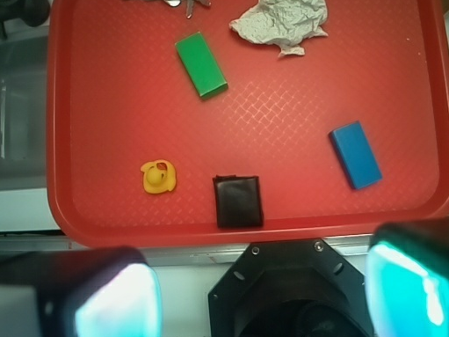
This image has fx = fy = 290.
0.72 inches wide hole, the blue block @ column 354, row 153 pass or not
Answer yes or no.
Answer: No.
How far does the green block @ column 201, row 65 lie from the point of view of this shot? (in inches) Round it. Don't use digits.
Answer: Twelve inches.
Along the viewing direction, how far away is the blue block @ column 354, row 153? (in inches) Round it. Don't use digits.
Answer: Eleven inches.
